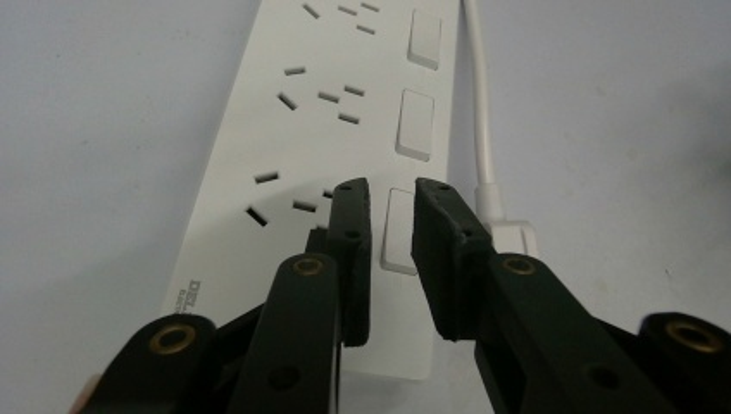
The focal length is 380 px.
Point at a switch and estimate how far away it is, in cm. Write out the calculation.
Position in the image: (424, 40)
Opposite edges: (411, 38), (439, 42)
Span in the image = sqrt((439 - 411)^2 + (42 - 38)^2) = 28 px
Physical span: about 1.2 cm
Depth = focal length * physical span / span in the image = 380 * 1.2 / 28 = 16.3 cm
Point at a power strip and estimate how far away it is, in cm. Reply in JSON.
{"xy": [338, 116], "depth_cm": 13.9}
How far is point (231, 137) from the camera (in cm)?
12.5
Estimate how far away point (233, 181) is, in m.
0.121
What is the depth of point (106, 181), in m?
0.132
